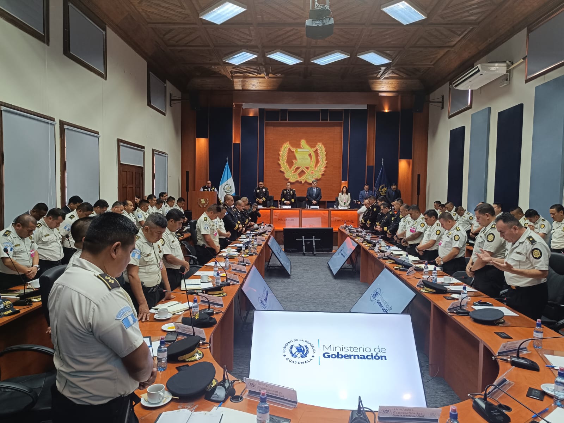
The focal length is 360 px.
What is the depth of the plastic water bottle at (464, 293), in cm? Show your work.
Endpoints: (463, 284), (465, 305)
Physical span: about 17.4 cm
Apparent span = sqrt((465 - 463)^2 + (305 - 284)^2) = 21 px
Depth = focal length * physical span / apparent span = 360 * 17.4 / 21 = 298.3 cm
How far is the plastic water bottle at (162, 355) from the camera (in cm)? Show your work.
Endpoints: (162, 336), (162, 371)
Physical span: about 17.4 cm
Apparent span = 371 - 336 = 35 px
Depth = focal length * physical span / apparent span = 360 * 17.4 / 35 = 179.0 cm
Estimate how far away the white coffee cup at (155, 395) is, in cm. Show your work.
Endpoints: (155, 383), (155, 404)
Physical span: about 8.3 cm
Apparent span = 404 - 383 = 21 px
Depth = focal length * physical span / apparent span = 360 * 8.3 / 21 = 142.3 cm
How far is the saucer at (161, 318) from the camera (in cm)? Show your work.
Endpoints: (153, 316), (172, 316)
Physical span: about 12.9 cm
Apparent span = 172 - 153 = 19 px
Depth = focal length * physical span / apparent span = 360 * 12.9 / 19 = 244.4 cm
